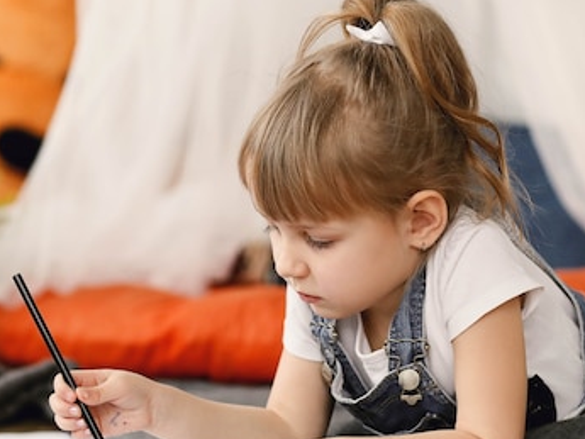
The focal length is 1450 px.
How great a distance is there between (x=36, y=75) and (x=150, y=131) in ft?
1.96

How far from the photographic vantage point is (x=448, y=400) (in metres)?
1.37

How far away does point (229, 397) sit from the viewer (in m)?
1.90

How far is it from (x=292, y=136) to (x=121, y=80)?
110 cm

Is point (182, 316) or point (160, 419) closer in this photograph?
point (160, 419)

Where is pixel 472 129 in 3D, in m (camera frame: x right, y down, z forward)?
(0.17, -0.08, 1.33)

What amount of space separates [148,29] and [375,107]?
43.7 inches

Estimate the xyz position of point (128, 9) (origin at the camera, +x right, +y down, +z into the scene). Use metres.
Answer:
(-0.26, -0.34, 2.34)

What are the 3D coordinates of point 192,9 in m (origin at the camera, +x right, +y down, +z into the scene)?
(-0.16, -0.34, 2.36)

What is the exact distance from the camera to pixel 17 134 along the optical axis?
2842mm

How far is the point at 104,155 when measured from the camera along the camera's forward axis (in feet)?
7.59

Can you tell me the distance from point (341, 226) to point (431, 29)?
206mm

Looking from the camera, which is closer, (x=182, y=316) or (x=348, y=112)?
(x=348, y=112)

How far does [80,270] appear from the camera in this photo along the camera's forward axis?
7.47 feet

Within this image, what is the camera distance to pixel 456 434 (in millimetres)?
1277

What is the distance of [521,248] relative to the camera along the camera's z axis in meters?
1.40

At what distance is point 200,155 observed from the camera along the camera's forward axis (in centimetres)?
236

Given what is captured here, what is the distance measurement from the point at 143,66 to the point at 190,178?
0.64 feet

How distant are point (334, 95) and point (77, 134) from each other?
1098mm

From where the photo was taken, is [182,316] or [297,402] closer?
[297,402]

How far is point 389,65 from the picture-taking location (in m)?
1.31
